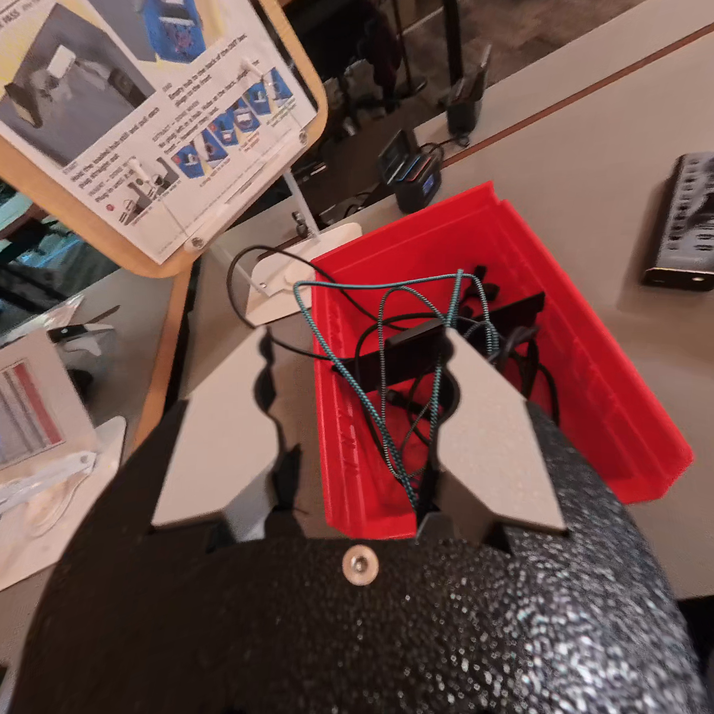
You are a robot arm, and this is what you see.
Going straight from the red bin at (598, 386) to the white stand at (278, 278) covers 18.7 inches.
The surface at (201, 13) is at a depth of 12.2 inches.
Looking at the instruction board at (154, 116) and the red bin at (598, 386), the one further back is the instruction board.
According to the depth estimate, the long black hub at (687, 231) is 11.2 inches from the camera.
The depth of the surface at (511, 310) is 10.1 inches.
